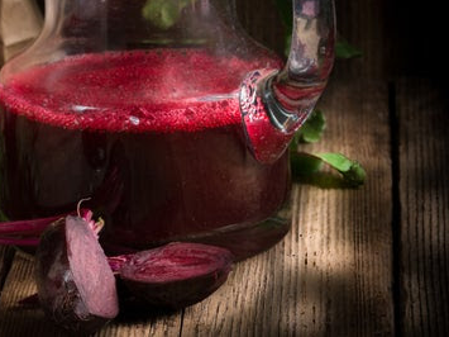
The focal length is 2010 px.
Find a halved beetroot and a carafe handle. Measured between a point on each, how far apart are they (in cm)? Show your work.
Halved beetroot: at (175, 273), depth ≈ 91.7 cm
Carafe handle: at (307, 32), depth ≈ 90.8 cm
Gap in the image plane ≈ 12.5 cm
Depth gap = 91.7 - 90.8 = 0.9 cm
Distance = sqrt(gap in the image plane^2 + depth gap^2) = sqrt(12.5^2 + 0.9^2) = 12.5 cm
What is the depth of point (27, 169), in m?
0.961
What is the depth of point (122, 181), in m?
0.933
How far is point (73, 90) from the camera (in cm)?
95.1
